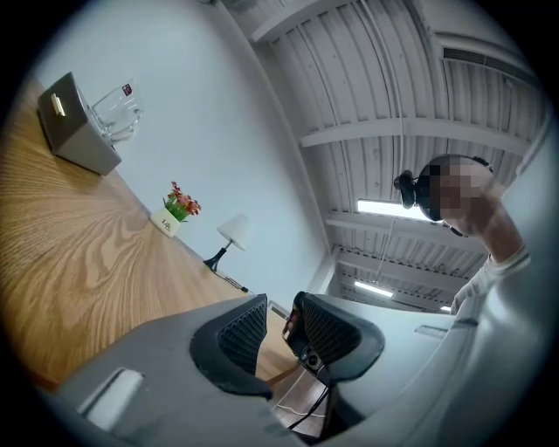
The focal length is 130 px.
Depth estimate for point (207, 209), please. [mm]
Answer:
1171 millimetres.
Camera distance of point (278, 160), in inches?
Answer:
65.4 inches.
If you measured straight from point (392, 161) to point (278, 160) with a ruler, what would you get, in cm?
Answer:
161.7 centimetres.
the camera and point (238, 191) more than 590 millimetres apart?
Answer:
Yes.
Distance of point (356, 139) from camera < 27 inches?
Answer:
No.
